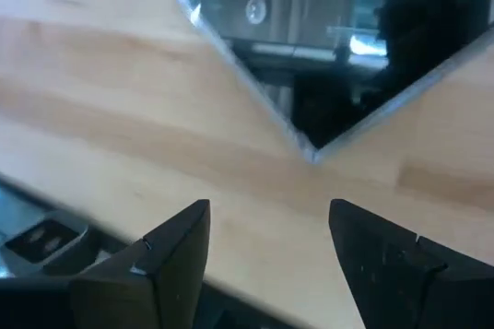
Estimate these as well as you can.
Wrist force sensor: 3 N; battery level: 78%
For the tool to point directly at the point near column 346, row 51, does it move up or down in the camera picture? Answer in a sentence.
In the wrist camera frame, the gripper points at the point near column 346, row 51 by going up.
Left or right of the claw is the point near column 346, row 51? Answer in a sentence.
For alignment with the point near column 346, row 51, the direction of travel is right.
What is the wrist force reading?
3 N
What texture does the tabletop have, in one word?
Woodgrain
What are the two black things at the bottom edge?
They are the fingers of the gripper.
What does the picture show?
A robot gripper's two black fingers are over a light wooden surface, near a shiny dark flat object with a silvery edge.
